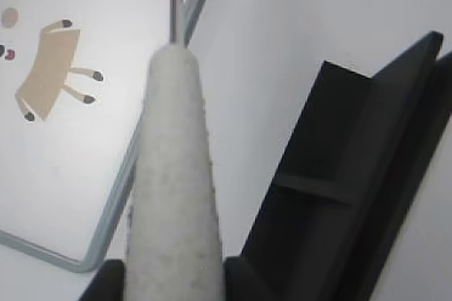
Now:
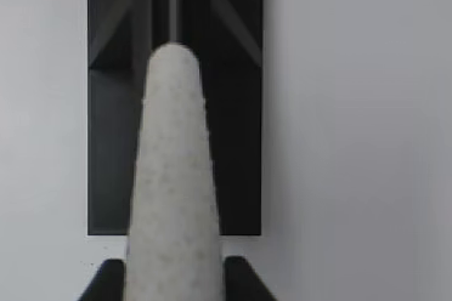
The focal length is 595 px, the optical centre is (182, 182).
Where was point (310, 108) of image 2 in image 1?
[413, 268]
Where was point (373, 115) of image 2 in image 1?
out of view
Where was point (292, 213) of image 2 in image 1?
out of view
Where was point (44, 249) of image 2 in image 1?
hidden
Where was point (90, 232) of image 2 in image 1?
hidden
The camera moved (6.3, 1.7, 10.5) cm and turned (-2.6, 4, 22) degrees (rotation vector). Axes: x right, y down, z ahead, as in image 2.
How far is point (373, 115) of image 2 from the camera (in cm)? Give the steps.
Match in image 1: out of view, so can't triangulate
Depth ≈ 27.0 cm
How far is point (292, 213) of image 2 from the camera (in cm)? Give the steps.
Match in image 1: out of view, so can't triangulate
Depth ≈ 27.2 cm
